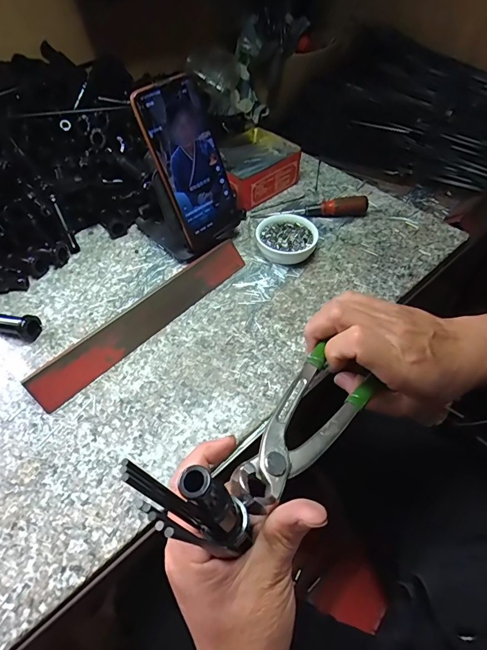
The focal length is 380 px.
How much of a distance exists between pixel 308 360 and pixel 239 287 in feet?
0.608

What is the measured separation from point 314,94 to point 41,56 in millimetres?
430

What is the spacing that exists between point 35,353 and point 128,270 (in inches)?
5.50

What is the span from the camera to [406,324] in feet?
0.889

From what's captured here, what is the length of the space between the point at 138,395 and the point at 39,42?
1.839 ft

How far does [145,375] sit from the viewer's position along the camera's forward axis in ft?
1.186

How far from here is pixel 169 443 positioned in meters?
0.320

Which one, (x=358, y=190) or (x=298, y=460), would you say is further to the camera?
(x=358, y=190)

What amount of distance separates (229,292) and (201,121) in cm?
18.5

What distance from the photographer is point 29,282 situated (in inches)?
17.33

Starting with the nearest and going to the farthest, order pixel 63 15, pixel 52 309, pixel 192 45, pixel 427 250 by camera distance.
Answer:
pixel 52 309 → pixel 427 250 → pixel 63 15 → pixel 192 45

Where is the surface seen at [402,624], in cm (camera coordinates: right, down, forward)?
(13.3, 24.9, 31.4)

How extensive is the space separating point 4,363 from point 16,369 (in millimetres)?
17

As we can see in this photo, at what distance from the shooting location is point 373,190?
1.801 ft

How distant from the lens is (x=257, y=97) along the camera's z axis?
75.2 centimetres

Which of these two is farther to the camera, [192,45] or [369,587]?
[192,45]

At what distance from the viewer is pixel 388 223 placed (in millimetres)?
508

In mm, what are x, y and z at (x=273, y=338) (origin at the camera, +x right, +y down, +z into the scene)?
(31, 14, 388)

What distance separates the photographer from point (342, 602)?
0.489 m

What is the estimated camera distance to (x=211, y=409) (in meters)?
0.339

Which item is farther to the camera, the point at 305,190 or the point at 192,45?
the point at 192,45

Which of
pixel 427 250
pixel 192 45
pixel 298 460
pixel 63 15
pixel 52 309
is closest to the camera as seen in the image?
pixel 298 460

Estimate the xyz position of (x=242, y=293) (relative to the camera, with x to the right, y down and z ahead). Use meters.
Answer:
(-0.002, -0.036, 0.428)
